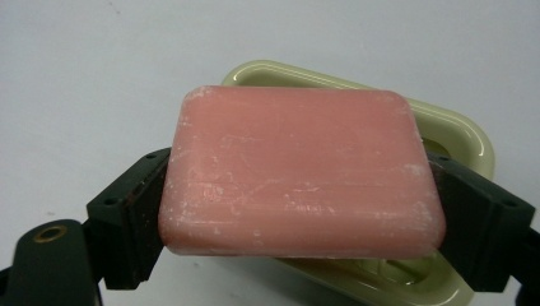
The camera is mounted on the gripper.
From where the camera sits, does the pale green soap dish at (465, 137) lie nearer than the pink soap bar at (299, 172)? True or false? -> False.
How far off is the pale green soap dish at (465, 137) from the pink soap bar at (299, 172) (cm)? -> 9cm.
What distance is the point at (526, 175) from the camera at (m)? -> 0.14m.
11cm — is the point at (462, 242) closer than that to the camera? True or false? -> True.
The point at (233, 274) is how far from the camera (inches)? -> 5in.
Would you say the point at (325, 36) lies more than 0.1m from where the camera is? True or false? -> True.
